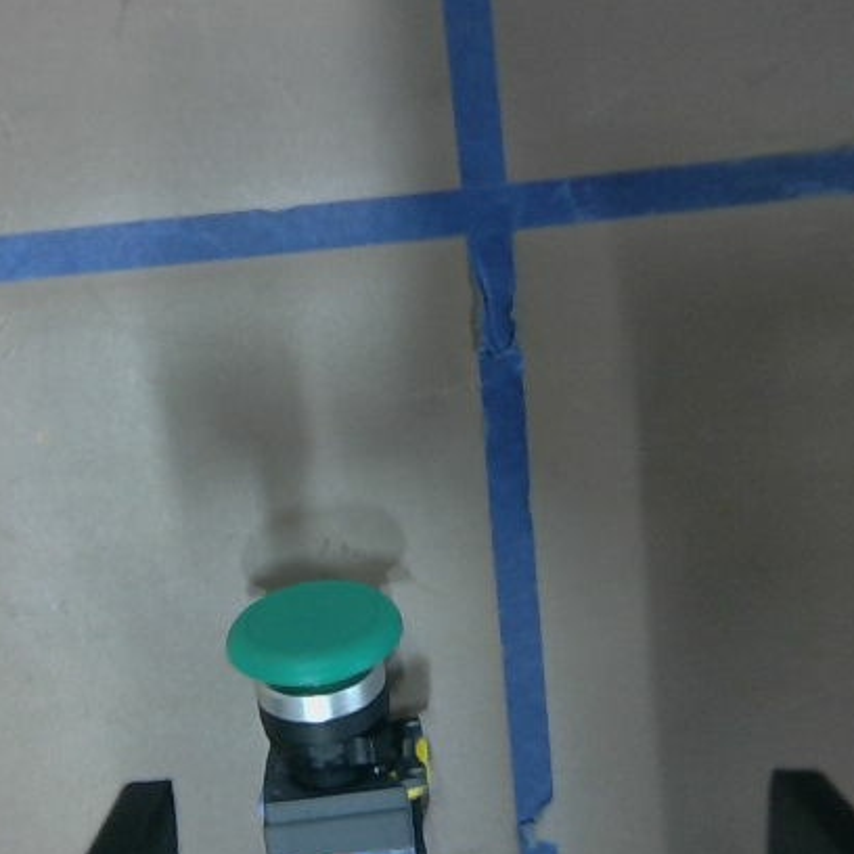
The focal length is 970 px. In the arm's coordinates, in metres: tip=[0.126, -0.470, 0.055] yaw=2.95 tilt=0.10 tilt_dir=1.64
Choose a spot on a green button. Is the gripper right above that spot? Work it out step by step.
Green button: pixel (317, 645)
Where the gripper would land: (433, 622)
Offset right in the picture ≈ -0.026 m
Offset up in the picture ≈ 0.007 m, after correcting for the viewing angle (in raw pixels, the point is below the landing spot)
Picture right, in the arm's axes = (cos(yaw), sin(yaw)) = (cos(2.95), sin(2.95)) = (-0.982, 0.190)
Picture up, in the arm's axes = (-sin(yaw), cos(yaw)) = (-0.190, -0.982)
Move = offset right · picture right + offset up · picture up = -0.026 · (-0.982, 0.190) + 0.007 · (-0.190, -0.982) = (0.024, -0.012) m
Target = tip + move = (0.126, -0.470) + (0.024, -0.012) = (0.150, -0.482) m
Distance to move = √(0.024² + (-0.012)²) = 0.027 m
Lined up (within 0.02 m)? 0.027 ≥ 0.02, so no
